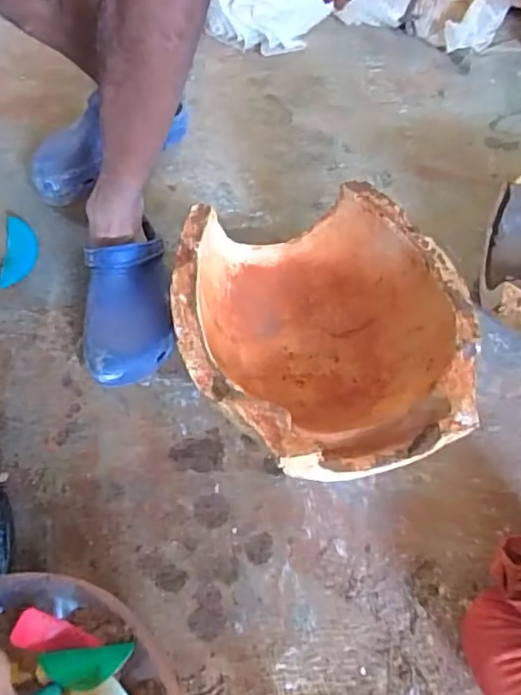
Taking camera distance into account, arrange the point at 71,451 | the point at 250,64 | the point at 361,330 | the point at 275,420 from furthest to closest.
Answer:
the point at 250,64
the point at 361,330
the point at 71,451
the point at 275,420

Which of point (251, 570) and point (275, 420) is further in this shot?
point (251, 570)

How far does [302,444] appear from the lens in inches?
18.71

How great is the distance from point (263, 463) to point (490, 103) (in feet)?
2.696

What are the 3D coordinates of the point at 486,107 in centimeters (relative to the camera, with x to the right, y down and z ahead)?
(40.7, -43.6, 103.7)

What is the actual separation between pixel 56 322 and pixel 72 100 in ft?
1.564

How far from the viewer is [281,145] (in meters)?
0.950

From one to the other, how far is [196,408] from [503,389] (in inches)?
15.33

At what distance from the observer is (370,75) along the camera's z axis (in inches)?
42.79

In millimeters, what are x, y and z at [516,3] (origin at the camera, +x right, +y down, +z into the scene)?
(518, -704, 1172)

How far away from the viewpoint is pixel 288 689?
502 mm

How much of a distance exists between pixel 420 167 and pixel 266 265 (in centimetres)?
38.7

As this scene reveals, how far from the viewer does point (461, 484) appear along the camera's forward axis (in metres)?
0.623

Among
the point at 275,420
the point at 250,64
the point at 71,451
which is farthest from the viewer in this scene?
the point at 250,64

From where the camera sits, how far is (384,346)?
0.666 metres

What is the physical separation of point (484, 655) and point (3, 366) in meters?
0.592

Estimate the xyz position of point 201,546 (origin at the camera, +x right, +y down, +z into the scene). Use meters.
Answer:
(-0.064, 0.208, 0.565)

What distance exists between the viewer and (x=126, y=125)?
0.541 meters

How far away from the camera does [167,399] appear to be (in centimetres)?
65.4

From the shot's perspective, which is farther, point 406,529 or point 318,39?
point 318,39

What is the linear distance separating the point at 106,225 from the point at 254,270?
0.197 m

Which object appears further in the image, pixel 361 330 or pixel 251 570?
pixel 361 330

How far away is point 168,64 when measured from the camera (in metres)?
0.480
